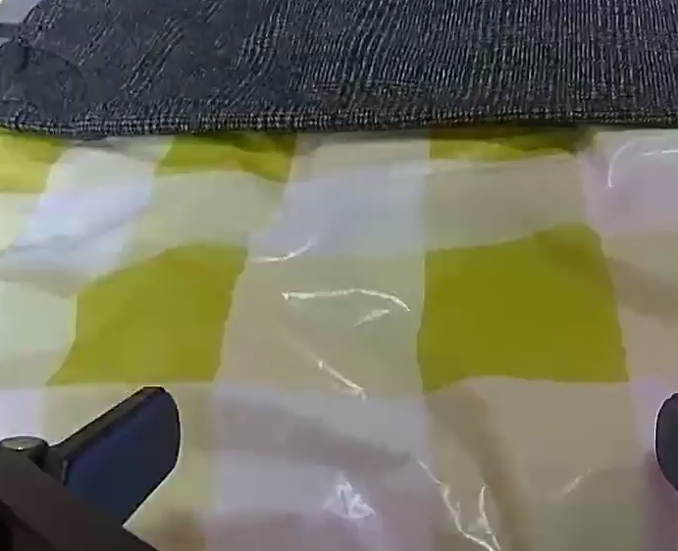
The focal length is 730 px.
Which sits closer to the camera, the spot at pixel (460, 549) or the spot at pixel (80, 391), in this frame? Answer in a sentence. The spot at pixel (460, 549) sits closer.
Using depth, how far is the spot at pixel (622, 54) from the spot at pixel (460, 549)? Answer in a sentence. They're about 8.6 inches apart.
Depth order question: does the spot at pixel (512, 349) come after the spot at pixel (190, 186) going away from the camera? no
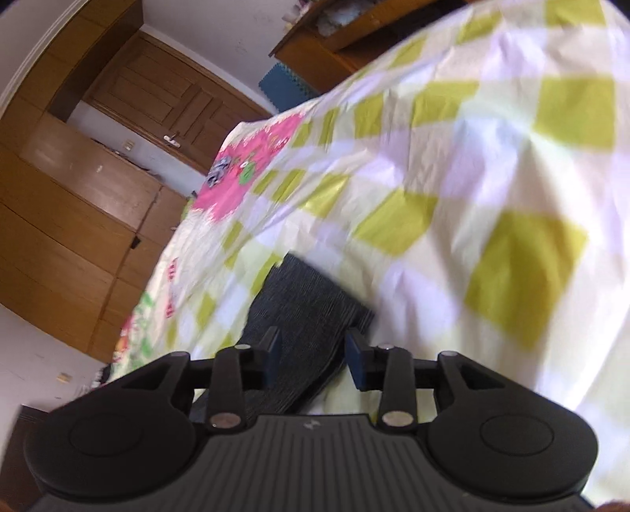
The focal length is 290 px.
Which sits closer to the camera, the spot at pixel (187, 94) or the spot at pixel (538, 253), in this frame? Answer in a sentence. The spot at pixel (538, 253) sits closer.
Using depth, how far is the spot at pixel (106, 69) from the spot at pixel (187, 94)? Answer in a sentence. They're about 37.9 inches apart.
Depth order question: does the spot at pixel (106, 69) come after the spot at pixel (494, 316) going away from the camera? yes
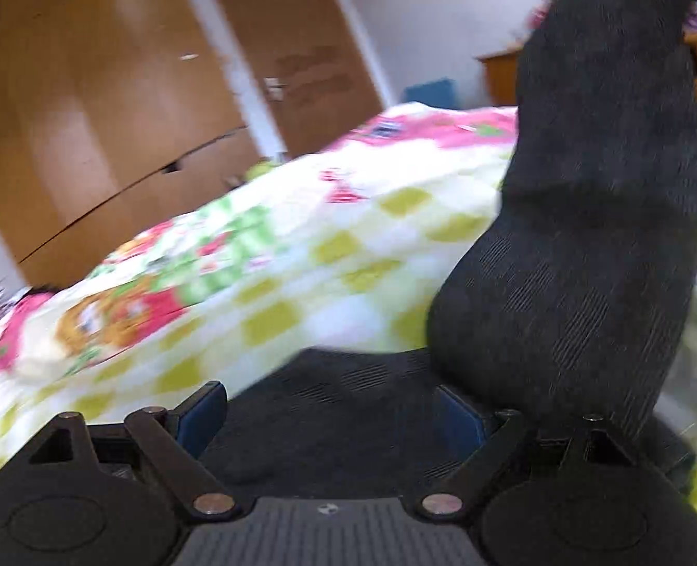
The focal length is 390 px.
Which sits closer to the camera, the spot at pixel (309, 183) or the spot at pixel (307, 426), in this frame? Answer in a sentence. The spot at pixel (307, 426) sits closer.
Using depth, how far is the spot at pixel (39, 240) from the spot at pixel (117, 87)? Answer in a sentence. They're about 39.3 inches apart.
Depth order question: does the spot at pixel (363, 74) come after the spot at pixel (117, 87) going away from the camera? yes
